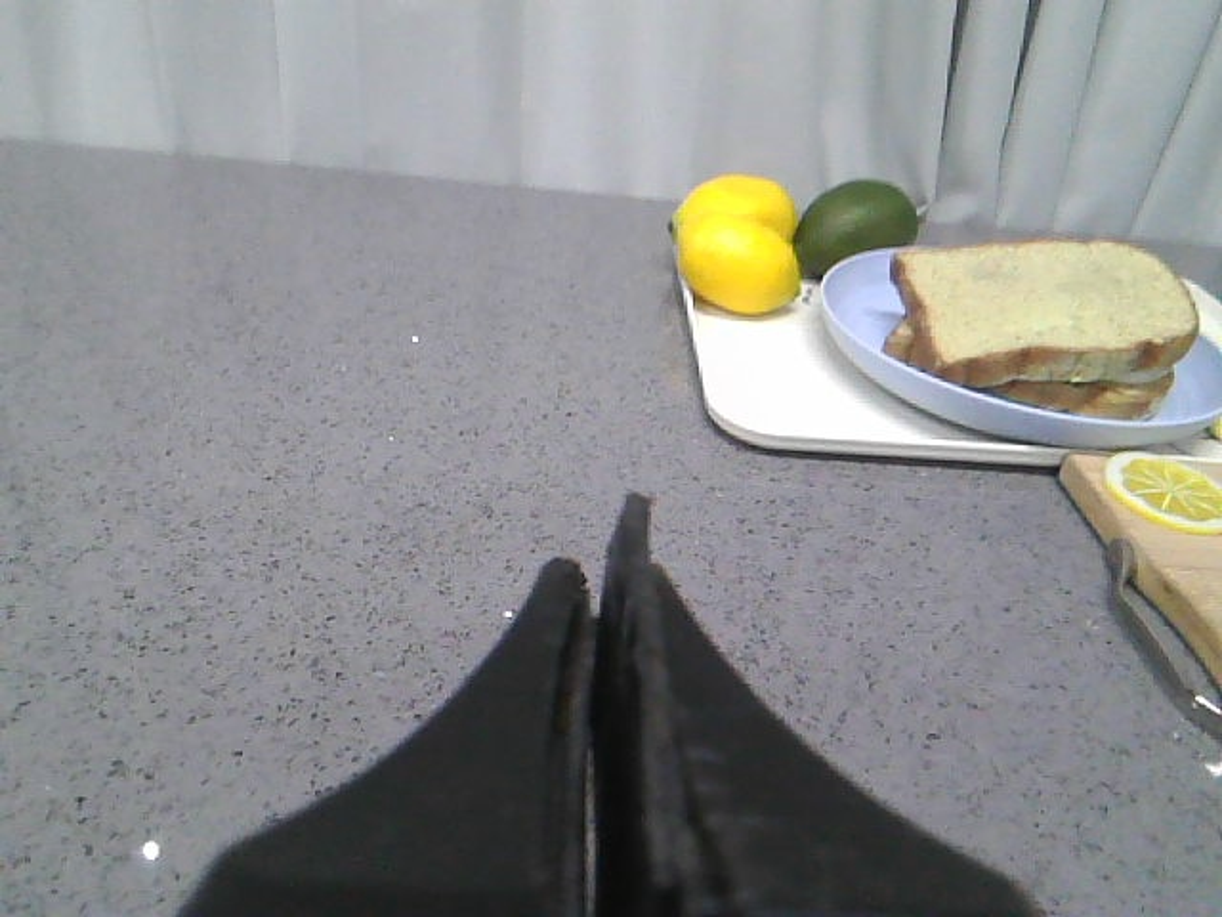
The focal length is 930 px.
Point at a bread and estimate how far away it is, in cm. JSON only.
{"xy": [1051, 310], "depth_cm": 49.7}
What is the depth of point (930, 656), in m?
0.347
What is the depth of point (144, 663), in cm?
31.2
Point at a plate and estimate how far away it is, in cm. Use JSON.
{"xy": [863, 306], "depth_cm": 60.2}
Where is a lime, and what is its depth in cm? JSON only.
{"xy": [863, 214], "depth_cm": 61.4}
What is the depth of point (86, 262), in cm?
56.7
